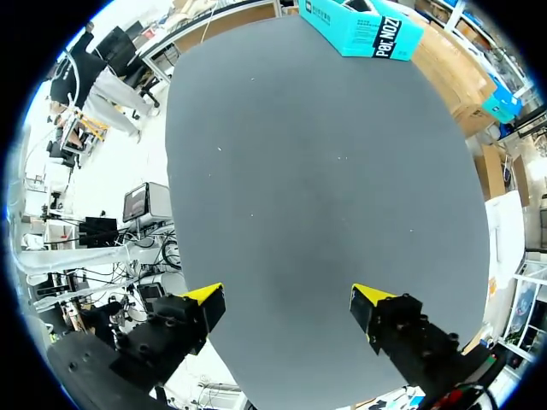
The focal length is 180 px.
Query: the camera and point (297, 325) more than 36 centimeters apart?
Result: No.
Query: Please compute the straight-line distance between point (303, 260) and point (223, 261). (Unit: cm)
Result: Roughly 13.3 centimeters.
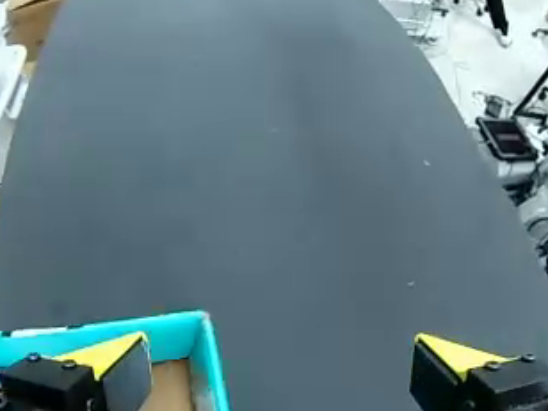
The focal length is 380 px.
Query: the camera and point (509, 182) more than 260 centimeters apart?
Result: No.
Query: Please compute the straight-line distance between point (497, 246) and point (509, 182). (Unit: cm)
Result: Roughly 97.8 centimeters.
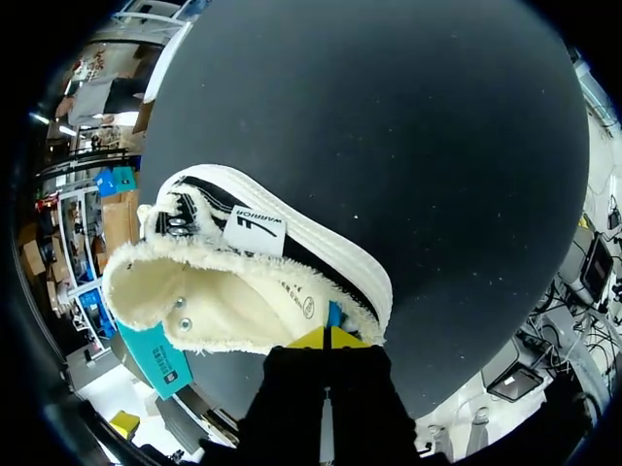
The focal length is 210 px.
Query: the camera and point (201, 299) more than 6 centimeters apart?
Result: Yes.
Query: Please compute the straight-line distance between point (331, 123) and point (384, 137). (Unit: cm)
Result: Roughly 3.9 centimeters.
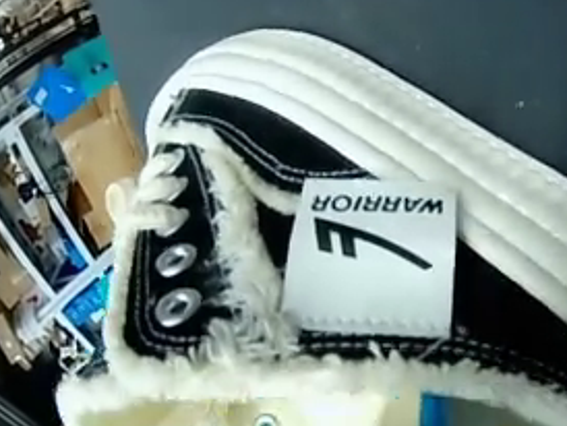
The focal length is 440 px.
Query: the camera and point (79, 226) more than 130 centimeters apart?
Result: Yes.
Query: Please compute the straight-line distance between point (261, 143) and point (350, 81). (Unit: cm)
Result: Roughly 3.1 centimeters.
